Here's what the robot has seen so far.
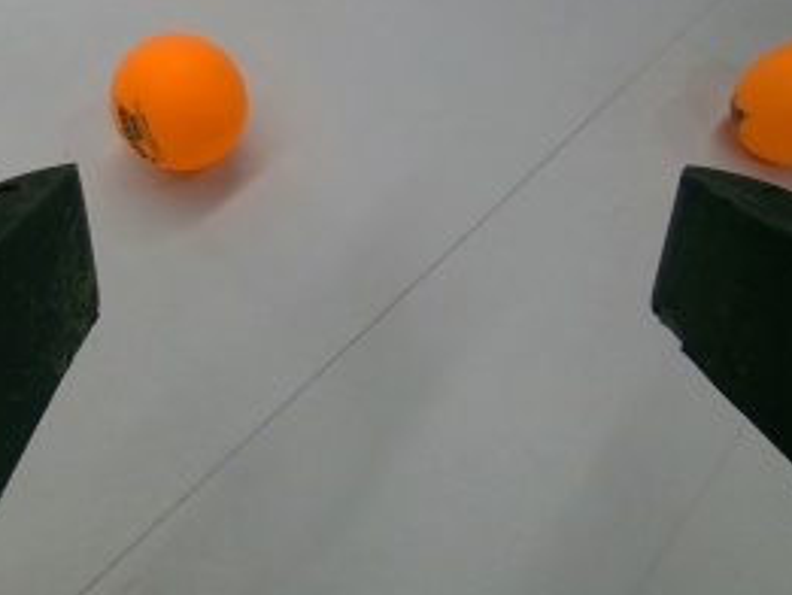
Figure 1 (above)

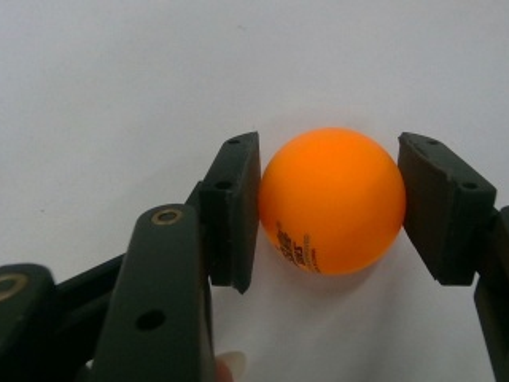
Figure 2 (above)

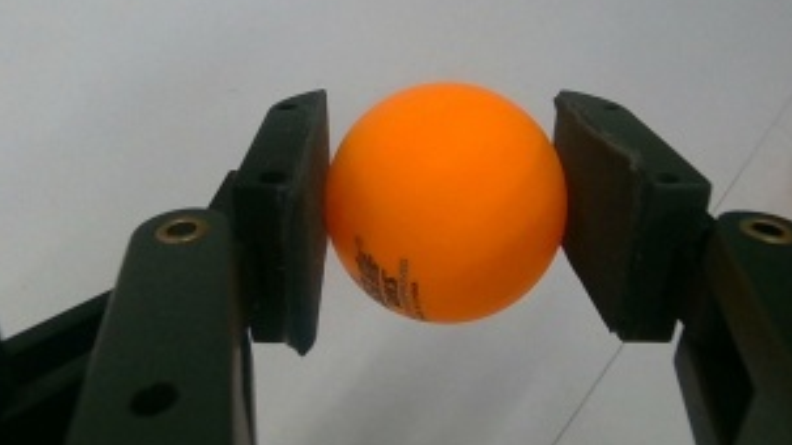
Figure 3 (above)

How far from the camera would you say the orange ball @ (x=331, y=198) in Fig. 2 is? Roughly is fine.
83 mm
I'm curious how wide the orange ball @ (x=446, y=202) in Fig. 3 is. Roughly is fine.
45 mm
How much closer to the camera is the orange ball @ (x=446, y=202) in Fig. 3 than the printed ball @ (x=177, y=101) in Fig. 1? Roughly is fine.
85 mm
